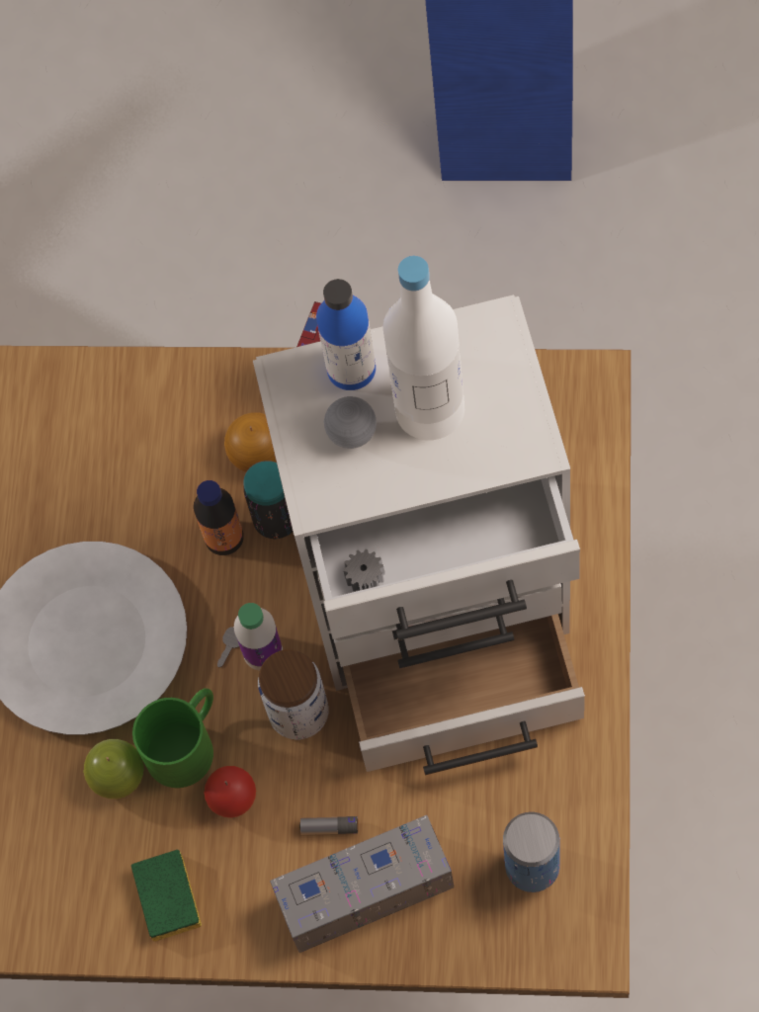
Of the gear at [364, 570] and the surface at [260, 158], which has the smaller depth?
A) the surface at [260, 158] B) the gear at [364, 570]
B
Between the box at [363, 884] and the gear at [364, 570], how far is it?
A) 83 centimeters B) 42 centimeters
B
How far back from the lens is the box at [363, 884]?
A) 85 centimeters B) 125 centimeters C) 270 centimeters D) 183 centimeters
C
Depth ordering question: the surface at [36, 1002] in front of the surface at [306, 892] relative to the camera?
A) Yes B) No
B
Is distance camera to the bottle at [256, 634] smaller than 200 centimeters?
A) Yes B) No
B
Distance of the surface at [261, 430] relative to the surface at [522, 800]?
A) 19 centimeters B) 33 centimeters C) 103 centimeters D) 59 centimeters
D
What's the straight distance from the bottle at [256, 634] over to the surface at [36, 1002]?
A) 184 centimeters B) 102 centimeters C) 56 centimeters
B
